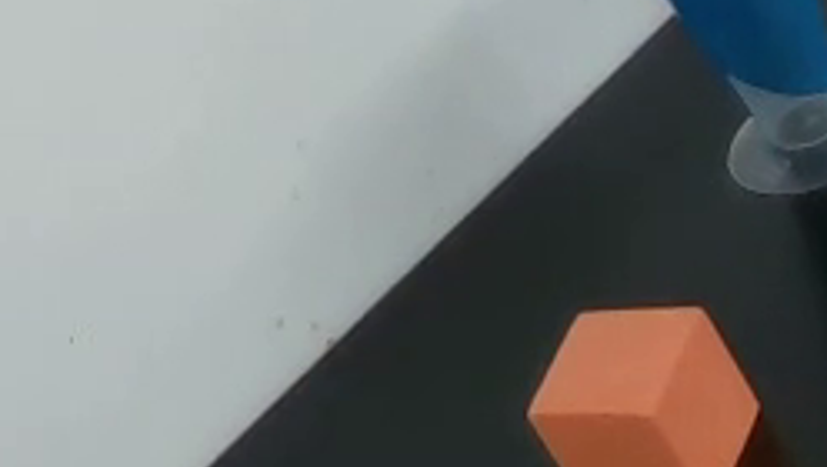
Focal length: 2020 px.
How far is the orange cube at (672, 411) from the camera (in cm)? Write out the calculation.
Physical size ≈ 6.2 cm
Endpoints: (528, 411), (758, 411)
Size in the image = 758 − 528 = 230 px
Distance = focal length × physical size ÷ size in the image = 2020 × 6.2 ÷ 230 = 54.5 cm
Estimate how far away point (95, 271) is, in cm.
62.1
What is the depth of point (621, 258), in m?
0.625
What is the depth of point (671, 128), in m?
0.669
